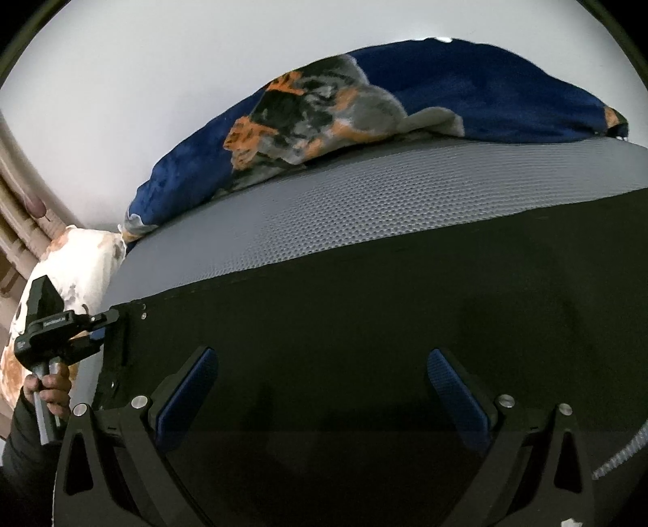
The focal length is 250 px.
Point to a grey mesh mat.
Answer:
(364,202)

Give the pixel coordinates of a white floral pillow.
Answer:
[82, 259]

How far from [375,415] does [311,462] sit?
0.048 metres

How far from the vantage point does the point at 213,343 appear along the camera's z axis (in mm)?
195

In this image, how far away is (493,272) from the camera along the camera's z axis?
13.7cm

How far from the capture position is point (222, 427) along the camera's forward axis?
0.148 metres

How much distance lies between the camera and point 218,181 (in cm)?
31.9

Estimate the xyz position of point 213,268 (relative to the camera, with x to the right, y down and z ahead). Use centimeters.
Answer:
(-12.1, -0.8, 25.9)

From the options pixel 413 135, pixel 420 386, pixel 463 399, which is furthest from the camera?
pixel 413 135

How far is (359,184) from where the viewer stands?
0.241 metres

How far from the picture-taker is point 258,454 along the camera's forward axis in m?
0.128

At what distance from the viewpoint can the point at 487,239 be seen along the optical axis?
15.1 centimetres

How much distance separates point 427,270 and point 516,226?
0.084 meters

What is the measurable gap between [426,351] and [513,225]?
119 millimetres

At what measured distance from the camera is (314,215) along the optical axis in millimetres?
239

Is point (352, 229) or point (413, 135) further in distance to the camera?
point (413, 135)

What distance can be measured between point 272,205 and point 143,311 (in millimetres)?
217

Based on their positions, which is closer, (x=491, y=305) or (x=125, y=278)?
(x=491, y=305)

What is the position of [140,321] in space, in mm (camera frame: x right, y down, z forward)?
(-230, 59, 251)
